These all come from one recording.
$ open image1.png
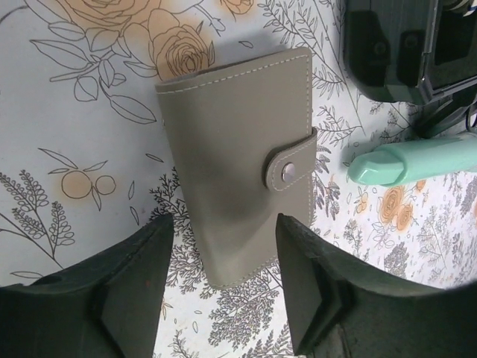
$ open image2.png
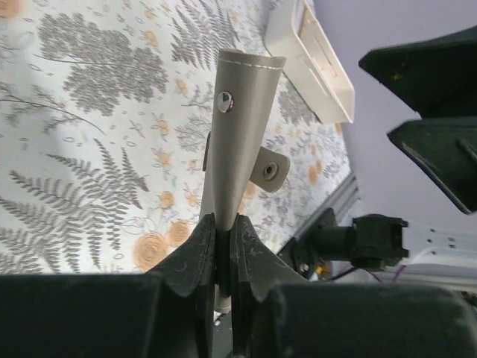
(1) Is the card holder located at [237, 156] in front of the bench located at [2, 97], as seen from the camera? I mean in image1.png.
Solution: No.
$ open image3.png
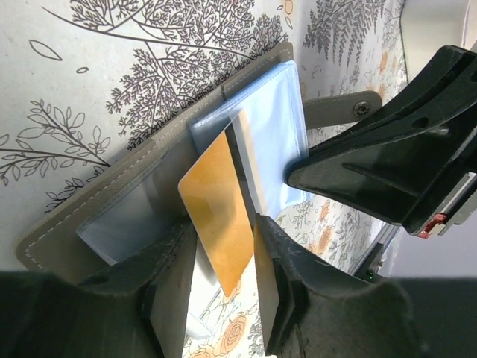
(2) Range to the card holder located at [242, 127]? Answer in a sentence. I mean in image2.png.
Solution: The distance between the camera and the card holder located at [242, 127] comes out to 0.106 m.
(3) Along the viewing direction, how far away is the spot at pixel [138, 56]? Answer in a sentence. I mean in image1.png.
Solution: The z-distance from the camera to the spot at pixel [138, 56] is 0.123 m.
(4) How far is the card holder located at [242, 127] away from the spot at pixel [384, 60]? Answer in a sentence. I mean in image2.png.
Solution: Measured point to point, the card holder located at [242, 127] and the spot at pixel [384, 60] are 0.157 m apart.
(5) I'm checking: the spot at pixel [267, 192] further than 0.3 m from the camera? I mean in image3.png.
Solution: No.
